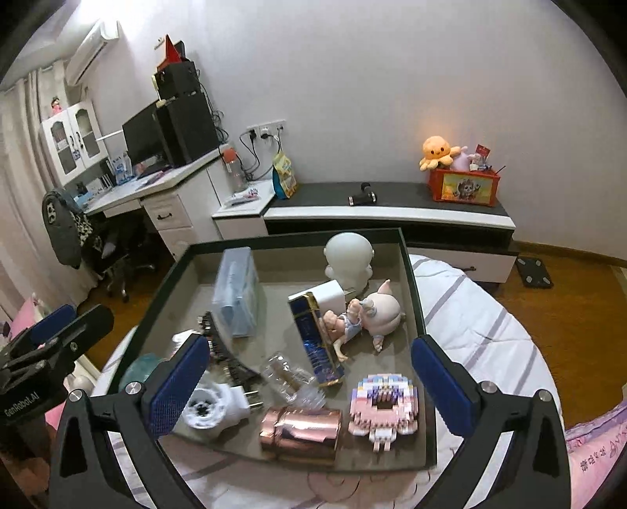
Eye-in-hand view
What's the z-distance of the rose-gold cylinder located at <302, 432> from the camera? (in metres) ~0.127 metres
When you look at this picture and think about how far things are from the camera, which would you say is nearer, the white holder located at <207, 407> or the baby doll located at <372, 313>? The white holder
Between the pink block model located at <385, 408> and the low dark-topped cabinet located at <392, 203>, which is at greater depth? The low dark-topped cabinet
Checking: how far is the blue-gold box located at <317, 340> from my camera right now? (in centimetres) ~18.3 centimetres
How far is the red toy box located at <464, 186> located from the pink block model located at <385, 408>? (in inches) ~41.0 inches
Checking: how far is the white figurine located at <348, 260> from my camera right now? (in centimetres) ~22.9 centimetres
